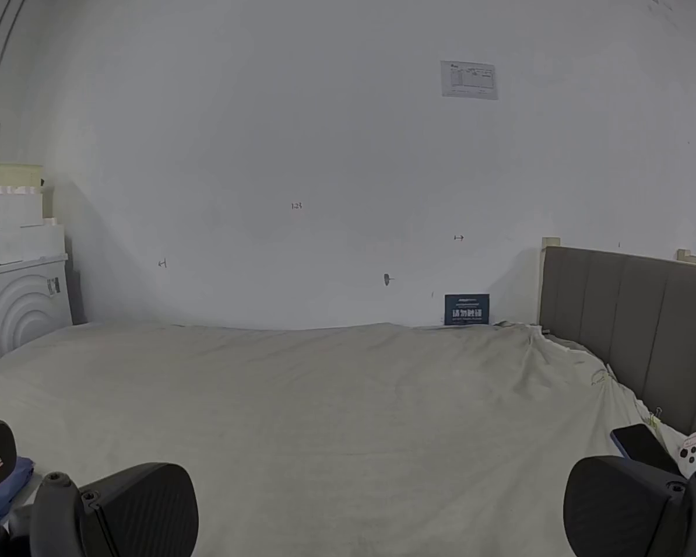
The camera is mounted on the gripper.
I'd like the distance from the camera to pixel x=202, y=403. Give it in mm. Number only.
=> 634
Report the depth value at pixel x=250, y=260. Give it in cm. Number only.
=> 128.9
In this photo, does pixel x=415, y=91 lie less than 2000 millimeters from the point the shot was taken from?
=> Yes.
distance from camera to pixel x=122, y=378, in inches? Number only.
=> 28.8
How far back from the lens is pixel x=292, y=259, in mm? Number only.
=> 1267
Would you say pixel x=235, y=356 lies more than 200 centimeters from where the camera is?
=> No.
